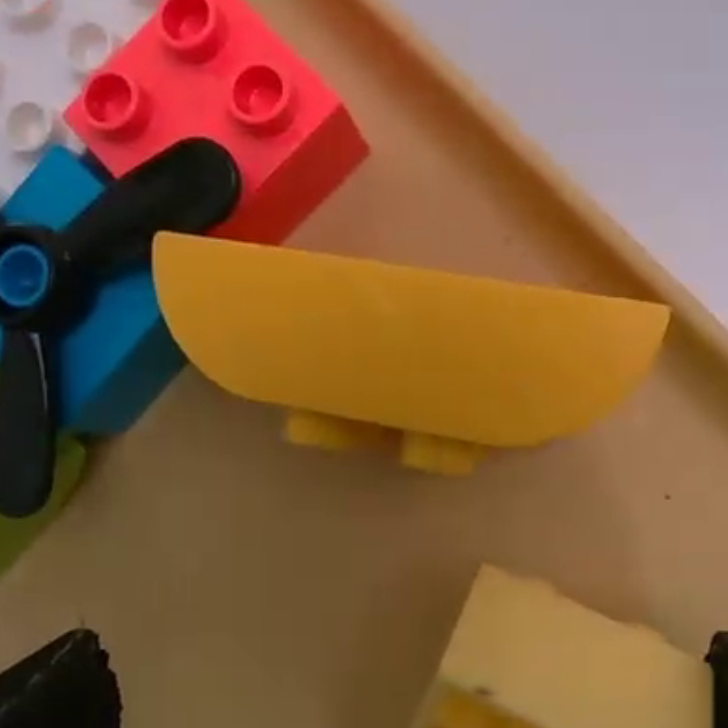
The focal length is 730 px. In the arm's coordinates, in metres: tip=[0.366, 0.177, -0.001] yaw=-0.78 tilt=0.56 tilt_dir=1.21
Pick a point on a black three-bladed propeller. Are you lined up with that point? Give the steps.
Black three-bladed propeller: pixel (27, 328)
Spot straight below the gripper: (437, 628)
Gap right in the picture ≈ -0.053 m
Gap up in the picture ≈ 0.046 m
Picture right, in the arm's axes = (cos(yaw), sin(yaw)) = (cos(-0.78), sin(-0.78)) = (0.711, -0.703)
Picture up, in the arm's axes = (-sin(yaw), cos(yaw)) = (0.703, 0.711)
Move = gap right · picture right + gap up · picture up = -0.053 · (0.711, -0.703) + 0.046 · (0.703, 0.711) = (-0.005, 0.070) m
Target = tip + move = (0.366, 0.177) + (-0.005, 0.070) = (0.361, 0.247) m
Distance to move = √((-0.005)² + 0.070²) = 0.070 m
Lined up (within 0.02 m)? 0.070 ≥ 0.02, so no
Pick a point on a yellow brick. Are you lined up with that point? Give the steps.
Yellow brick: pixel (558, 685)
Spot straight below the gripper: (437, 628)
Gap right in the picture ≈ 0.021 m
Gap up in the picture ≈ 0.003 m
Picture right, in the arm's axes = (cos(yaw), sin(yaw)) = (cos(-0.78), sin(-0.78)) = (0.711, -0.703)
Picture up, in the arm's axes = (-sin(yaw), cos(yaw)) = (0.703, 0.711)
Move = gap right · picture right + gap up · picture up = 0.021 · (0.711, -0.703) + 0.003 · (0.703, 0.711) = (0.017, -0.013) m
Target = tip + move = (0.366, 0.177) + (0.017, -0.013) = (0.383, 0.164) m
Distance to move = √(0.017² + (-0.013)²) = 0.021 m
Lined up (within 0.02 m)? 0.021 ≥ 0.02, so no
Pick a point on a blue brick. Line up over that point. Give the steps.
Blue brick: pixel (120, 354)
Spot straight below the gripper: (437, 628)
Gap right in the picture ≈ -0.043 m
Gap up in the picture ≈ 0.043 m
Picture right, in the arm's axes = (cos(yaw), sin(yaw)) = (cos(-0.78), sin(-0.78)) = (0.711, -0.703)
Picture up, in the arm's axes = (-sin(yaw), cos(yaw)) = (0.703, 0.711)
Move = gap right · picture right + gap up · picture up = -0.043 · (0.711, -0.703) + 0.043 · (0.703, 0.711) = (0.000, 0.061) m
Target = tip + move = (0.366, 0.177) + (0.000, 0.061) = (0.366, 0.238) m
Distance to move = √(0.000² + 0.061²) = 0.061 m
Already lined up (within 0.02 m)? 0.061 ≥ 0.02, so no
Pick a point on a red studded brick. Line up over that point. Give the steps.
Red studded brick: pixel (232, 105)
Spot straight below the gripper: (437, 628)
Gap right in the picture ≈ -0.023 m
Gap up in the picture ≈ 0.077 m
Picture right, in the arm's axes = (cos(yaw), sin(yaw)) = (cos(-0.78), sin(-0.78)) = (0.711, -0.703)
Picture up, in the arm's axes = (-sin(yaw), cos(yaw)) = (0.703, 0.711)
Move = gap right · picture right + gap up · picture up = -0.023 · (0.711, -0.703) + 0.077 · (0.703, 0.711) = (0.038, 0.071) m
Target = tip + move = (0.366, 0.177) + (0.038, 0.071) = (0.404, 0.248) m
Distance to move = √(0.038² + 0.071²) = 0.081 m
Already lined up (within 0.02 m)? 0.081 ≥ 0.02, so no
